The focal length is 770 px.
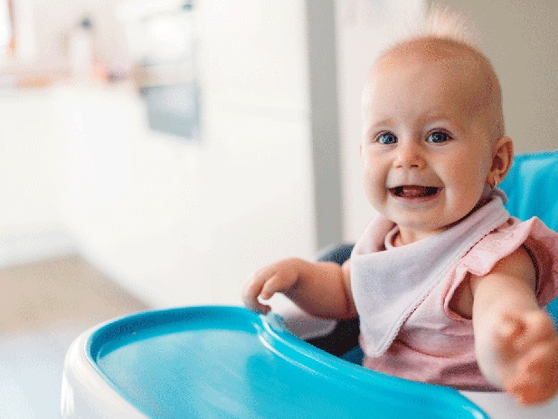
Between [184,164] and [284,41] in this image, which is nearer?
[284,41]

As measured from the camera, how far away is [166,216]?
2.55m

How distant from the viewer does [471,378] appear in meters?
0.86

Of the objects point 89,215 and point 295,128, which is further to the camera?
point 89,215

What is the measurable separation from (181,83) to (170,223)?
0.50m

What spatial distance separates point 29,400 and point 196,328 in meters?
1.30

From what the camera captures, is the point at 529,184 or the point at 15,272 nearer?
the point at 529,184

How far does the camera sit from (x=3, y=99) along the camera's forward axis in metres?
3.51

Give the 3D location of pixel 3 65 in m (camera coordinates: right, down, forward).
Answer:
(-1.29, -0.68, 3.60)

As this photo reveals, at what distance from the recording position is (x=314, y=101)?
1672 mm

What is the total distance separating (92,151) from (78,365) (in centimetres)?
241

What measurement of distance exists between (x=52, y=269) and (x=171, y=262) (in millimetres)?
1104

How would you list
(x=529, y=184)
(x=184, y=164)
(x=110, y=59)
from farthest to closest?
1. (x=110, y=59)
2. (x=184, y=164)
3. (x=529, y=184)

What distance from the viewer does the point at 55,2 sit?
360 cm

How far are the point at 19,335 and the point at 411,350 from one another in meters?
2.01

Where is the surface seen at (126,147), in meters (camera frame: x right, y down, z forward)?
(-0.55, -0.23, 2.79)

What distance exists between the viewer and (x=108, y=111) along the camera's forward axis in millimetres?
2903

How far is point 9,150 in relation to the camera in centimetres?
356

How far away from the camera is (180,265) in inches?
98.5

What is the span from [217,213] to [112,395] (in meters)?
1.44

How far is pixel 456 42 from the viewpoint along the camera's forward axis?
0.84 m

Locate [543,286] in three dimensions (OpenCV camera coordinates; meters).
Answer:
(0.28, 0.08, 0.84)

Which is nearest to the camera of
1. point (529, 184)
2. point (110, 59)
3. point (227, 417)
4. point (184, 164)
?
point (227, 417)
